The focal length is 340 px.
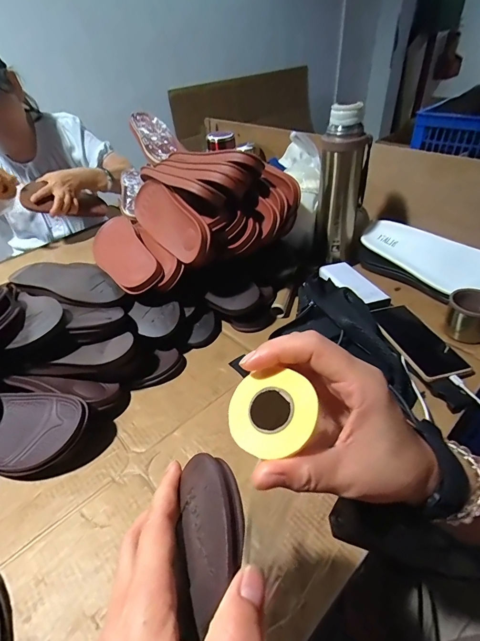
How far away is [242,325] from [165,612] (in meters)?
0.469

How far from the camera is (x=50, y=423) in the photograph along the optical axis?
0.438 metres

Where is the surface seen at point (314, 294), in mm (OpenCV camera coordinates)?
(117, -40, 531)

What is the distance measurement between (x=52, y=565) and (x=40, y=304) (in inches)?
13.82

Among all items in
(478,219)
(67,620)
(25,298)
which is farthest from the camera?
(478,219)

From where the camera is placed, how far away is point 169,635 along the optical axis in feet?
0.495

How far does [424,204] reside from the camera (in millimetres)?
819

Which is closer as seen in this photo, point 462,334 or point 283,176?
point 462,334

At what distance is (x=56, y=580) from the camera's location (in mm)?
343

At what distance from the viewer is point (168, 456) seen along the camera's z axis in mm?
436

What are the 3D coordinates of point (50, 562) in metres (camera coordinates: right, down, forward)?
(-0.200, 0.255, 0.355)

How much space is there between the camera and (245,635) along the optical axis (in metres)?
0.138

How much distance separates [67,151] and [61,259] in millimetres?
367

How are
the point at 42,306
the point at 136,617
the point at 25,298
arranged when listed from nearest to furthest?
the point at 136,617 → the point at 42,306 → the point at 25,298

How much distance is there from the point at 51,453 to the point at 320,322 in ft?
1.295

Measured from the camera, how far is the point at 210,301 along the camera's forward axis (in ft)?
1.921

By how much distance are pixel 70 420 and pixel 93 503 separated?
105mm

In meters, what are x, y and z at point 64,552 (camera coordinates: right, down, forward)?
(-0.189, 0.250, 0.362)

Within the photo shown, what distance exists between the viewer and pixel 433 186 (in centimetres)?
75.9

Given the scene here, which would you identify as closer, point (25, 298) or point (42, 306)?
point (42, 306)

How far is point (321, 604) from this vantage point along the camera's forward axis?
311 millimetres

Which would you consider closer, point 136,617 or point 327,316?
point 136,617

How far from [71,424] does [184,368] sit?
181mm
